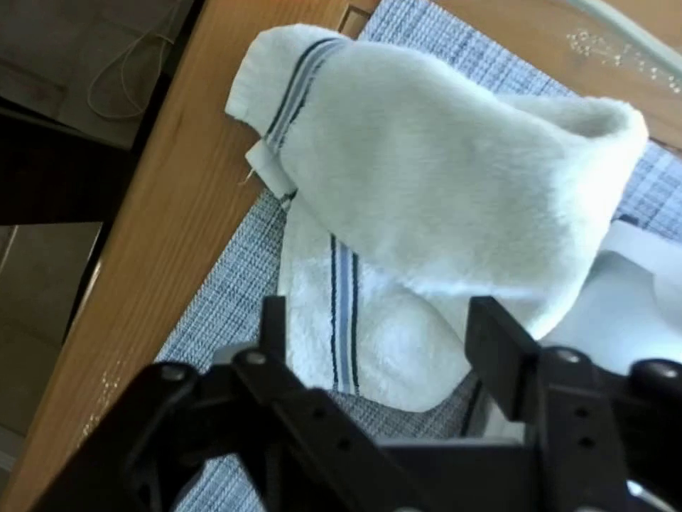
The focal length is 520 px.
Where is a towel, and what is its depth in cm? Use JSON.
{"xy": [430, 164], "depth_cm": 27.8}
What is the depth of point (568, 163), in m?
0.245
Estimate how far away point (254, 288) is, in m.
0.337
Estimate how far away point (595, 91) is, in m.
0.310
